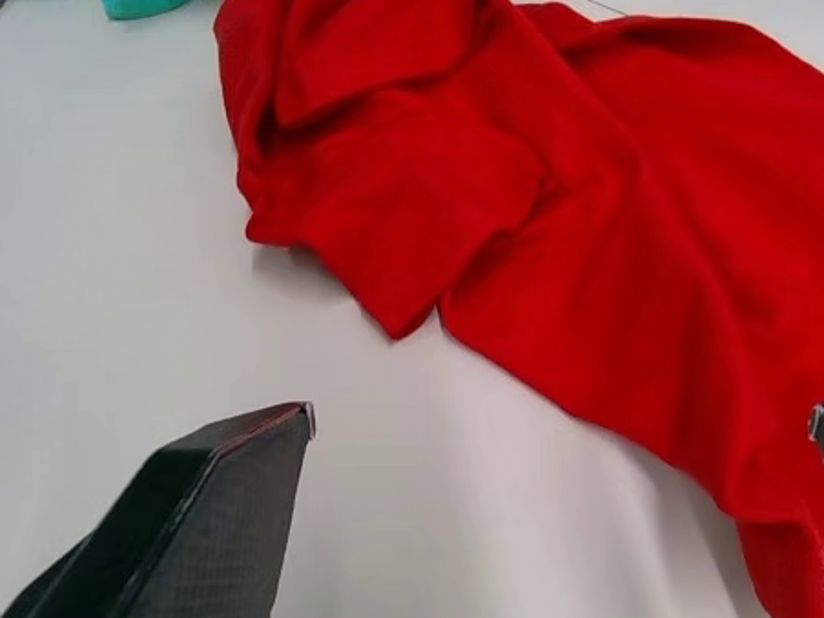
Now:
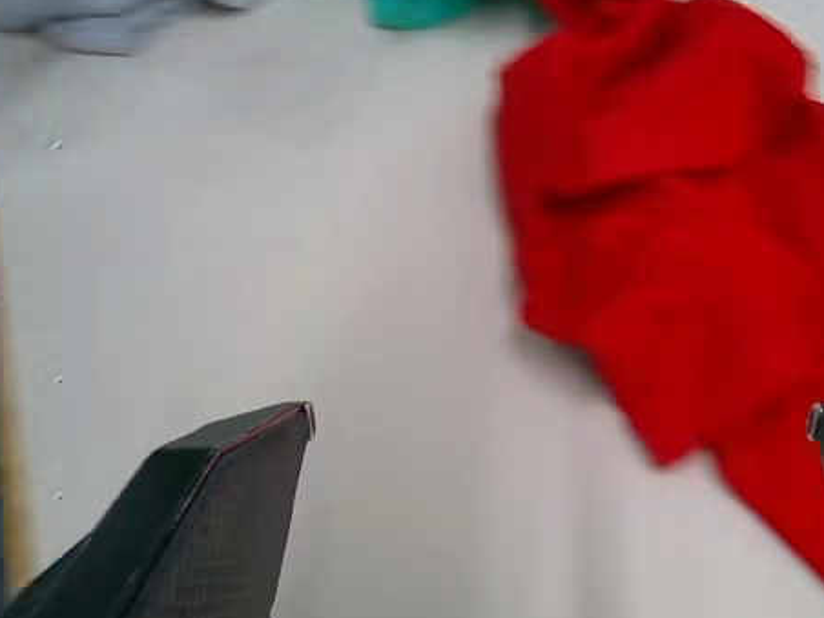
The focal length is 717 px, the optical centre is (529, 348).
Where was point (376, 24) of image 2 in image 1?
[111, 18]
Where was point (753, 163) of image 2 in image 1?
[468, 66]
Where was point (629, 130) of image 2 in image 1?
[341, 56]
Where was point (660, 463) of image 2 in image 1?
[394, 335]
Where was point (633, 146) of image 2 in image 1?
[346, 70]
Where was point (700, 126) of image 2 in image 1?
[411, 42]
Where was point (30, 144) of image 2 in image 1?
out of view
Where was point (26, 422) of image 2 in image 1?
out of view
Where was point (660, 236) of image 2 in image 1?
[379, 143]
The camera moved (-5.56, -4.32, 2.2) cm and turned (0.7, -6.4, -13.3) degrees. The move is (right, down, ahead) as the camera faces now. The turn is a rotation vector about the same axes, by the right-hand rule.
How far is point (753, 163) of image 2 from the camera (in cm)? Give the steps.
In image 1: (468, 66)
Lens distortion: small
Without the rotation = (468, 66) rotated by (-0.7, 6.4, 13.3) degrees = (613, 78)
Disparity in x = 613 - 753 = -140 px
Pixels from centre = 613 - 529 = 84 px
Depth = (focal length · move right - pixels from centre · move ahead) / disparity = (717 · (-5.56) - 84 · 2.2) / (-140) = (-3986.52 - 184.8) / (-140) = -4171.32 / (-140) = 29.8 cm
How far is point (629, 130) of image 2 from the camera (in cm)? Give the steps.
In image 1: (341, 56)
Lens distortion: small
Without the rotation = (341, 56) rotated by (-0.7, 6.4, 13.3) degrees = (493, 46)
Disparity in x = 493 - 629 = -136 px
Pixels from centre = 493 - 529 = -36 px
Depth = (focal length · move right - pixels from centre · move ahead) / disparity = (717 · (-5.56) - (-36) · 2.2) / (-136) = (-3986.52 - (-79.2)) / (-136) = -3907.32 / (-136) = 28.7 cm
